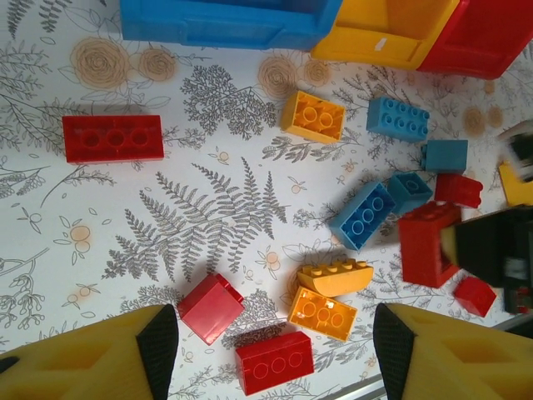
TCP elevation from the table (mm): 187
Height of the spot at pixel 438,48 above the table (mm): 42
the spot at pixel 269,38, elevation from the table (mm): 38
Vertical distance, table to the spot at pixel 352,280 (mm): 32
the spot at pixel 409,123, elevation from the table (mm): 22
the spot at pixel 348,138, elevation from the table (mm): 0
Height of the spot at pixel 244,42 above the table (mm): 30
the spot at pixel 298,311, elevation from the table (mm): 17
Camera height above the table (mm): 274
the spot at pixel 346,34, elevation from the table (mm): 44
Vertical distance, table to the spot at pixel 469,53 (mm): 41
